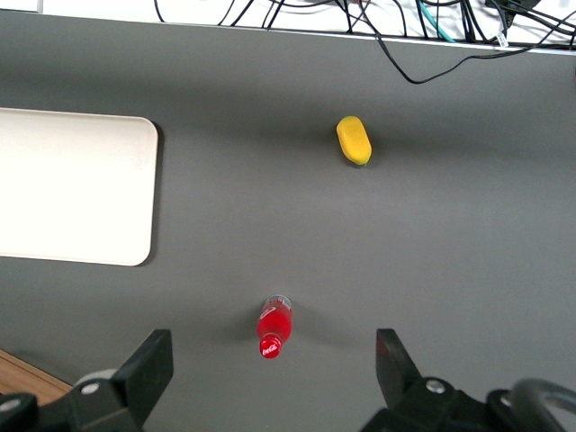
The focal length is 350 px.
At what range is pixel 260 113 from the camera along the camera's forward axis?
0.623m

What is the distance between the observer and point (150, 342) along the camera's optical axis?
129 mm

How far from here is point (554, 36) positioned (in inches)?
24.54

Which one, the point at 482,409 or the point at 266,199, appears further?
the point at 266,199

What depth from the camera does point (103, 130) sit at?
623 millimetres

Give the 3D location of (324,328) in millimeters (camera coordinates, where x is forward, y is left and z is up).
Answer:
(627, -58, -202)

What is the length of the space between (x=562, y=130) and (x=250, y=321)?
0.665 meters

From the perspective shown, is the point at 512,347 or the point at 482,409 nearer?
the point at 482,409

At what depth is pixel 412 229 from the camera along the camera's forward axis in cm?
62.5

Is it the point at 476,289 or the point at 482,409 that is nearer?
the point at 482,409

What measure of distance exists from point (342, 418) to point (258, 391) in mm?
160

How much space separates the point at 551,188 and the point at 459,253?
20.5 cm

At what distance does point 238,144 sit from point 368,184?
244 mm

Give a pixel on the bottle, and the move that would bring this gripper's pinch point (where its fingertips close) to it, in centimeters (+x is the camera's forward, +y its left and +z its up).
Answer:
(273, 326), offset (33.1, 1.7, -10.1)

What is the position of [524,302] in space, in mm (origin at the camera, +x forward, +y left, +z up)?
(626, -423, -158)

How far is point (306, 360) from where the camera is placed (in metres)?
0.628

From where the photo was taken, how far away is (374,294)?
62.6 cm

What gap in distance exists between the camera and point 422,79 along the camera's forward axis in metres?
0.623
